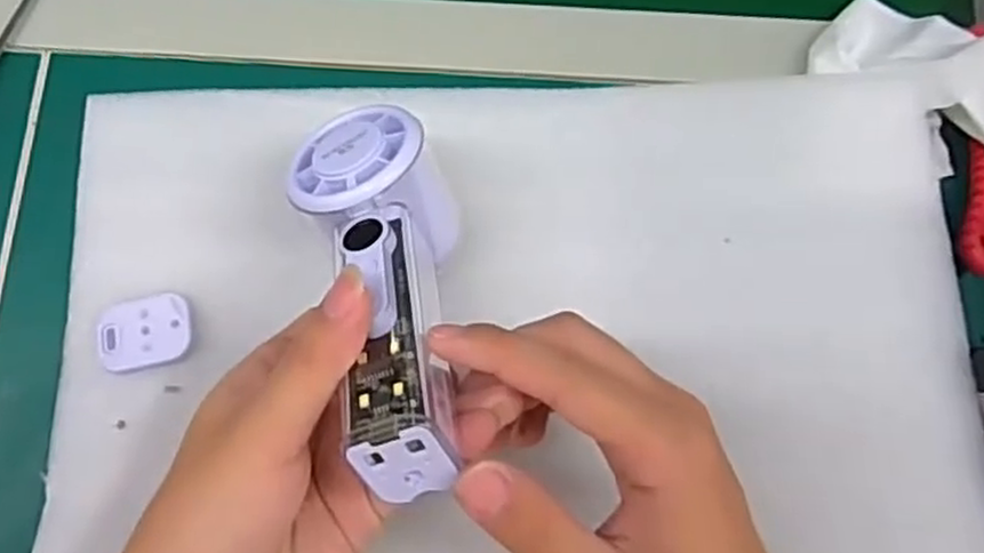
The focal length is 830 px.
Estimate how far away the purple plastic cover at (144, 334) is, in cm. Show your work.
Edge pixels: (95, 333), (193, 333)
Real size: about 4.0 cm
Apparent size = 193 - 95 = 98 px
Depth = focal length * real size / apparent size = 830 * 4.0 / 98 = 33.9 cm
